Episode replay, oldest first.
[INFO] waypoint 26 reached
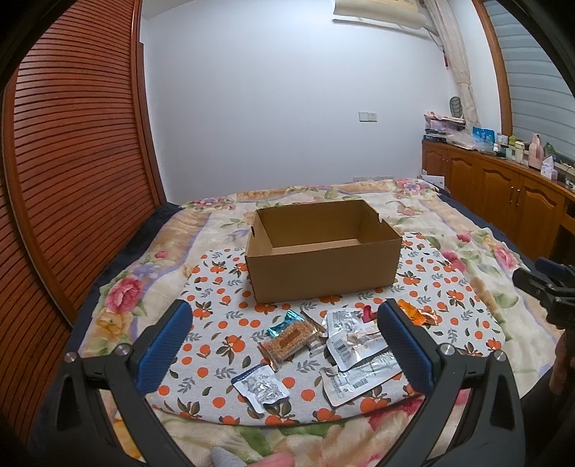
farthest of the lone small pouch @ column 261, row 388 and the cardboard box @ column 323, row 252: cardboard box
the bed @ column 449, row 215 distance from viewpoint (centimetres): 78.1
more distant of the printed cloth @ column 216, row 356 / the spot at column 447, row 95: spot at column 447, row 95
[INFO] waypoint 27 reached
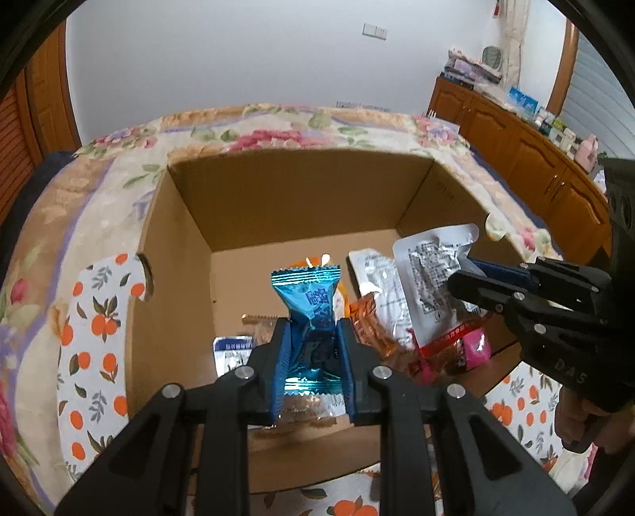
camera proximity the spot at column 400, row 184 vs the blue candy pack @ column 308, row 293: blue candy pack @ column 308, row 293
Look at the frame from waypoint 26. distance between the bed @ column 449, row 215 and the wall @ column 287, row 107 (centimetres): 149.9
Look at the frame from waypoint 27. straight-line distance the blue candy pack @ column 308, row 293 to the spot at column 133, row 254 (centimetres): 28.0
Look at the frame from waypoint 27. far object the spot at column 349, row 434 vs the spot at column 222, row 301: spot at column 222, row 301
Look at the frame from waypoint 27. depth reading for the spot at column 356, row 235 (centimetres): 33.0
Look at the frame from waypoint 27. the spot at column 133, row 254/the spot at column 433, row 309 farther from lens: spot at column 133, row 254
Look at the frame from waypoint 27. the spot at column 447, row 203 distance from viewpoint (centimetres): 25.7
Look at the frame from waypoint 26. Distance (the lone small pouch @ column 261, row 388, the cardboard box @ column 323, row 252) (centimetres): 25.4
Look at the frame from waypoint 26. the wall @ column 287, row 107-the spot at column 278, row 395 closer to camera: spot at column 278, row 395
